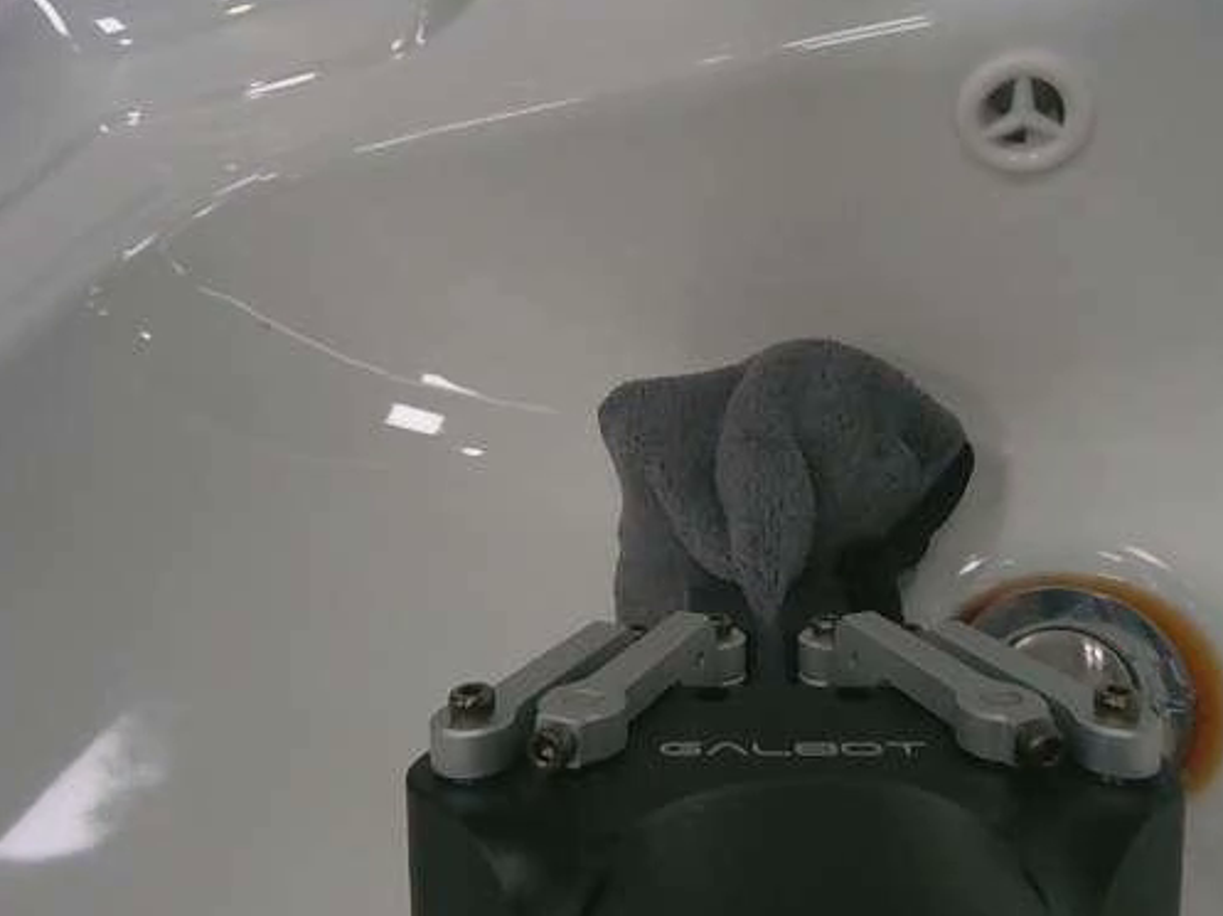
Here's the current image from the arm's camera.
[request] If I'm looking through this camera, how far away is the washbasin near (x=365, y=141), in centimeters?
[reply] about 27.8 cm
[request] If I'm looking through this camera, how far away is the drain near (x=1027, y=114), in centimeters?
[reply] about 20.9 cm
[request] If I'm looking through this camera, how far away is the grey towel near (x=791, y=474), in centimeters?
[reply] about 19.0 cm
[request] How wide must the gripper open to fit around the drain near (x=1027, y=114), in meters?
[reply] about 0.029 m
